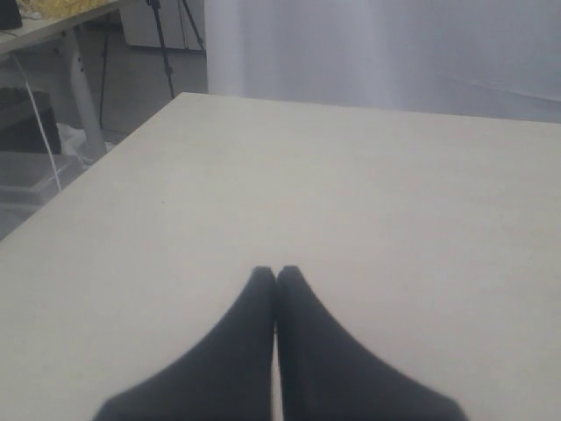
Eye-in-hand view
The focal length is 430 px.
Estimate depth: pixel column 320, row 64. Measure in cm. Round it. Return JSON.
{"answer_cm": 93}

Could you figure out which of pixel column 341, row 337 and pixel column 294, row 214 is farther away? Return JSON.
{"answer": "pixel column 294, row 214"}

Using depth, how far is pixel column 320, row 64 from pixel column 34, row 153 in cm? Round it. Return JSON.
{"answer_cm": 103}

Could you work out the distance between pixel column 377, row 15 and pixel column 294, row 214 in cm? Round it. Return JSON.
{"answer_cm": 60}

